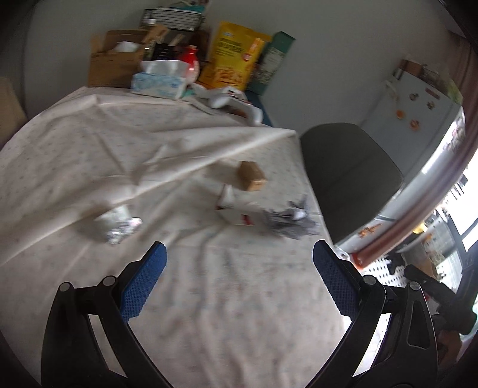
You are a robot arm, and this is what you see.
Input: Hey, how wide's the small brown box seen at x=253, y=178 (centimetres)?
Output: I'd estimate 3.8 cm.
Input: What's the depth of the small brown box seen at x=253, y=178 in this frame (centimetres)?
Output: The depth is 28.7 cm.
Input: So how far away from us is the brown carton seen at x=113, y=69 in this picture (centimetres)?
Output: 33.5 cm, roughly.
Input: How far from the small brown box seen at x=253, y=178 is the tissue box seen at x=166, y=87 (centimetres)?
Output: About 33.3 cm, straight-line.
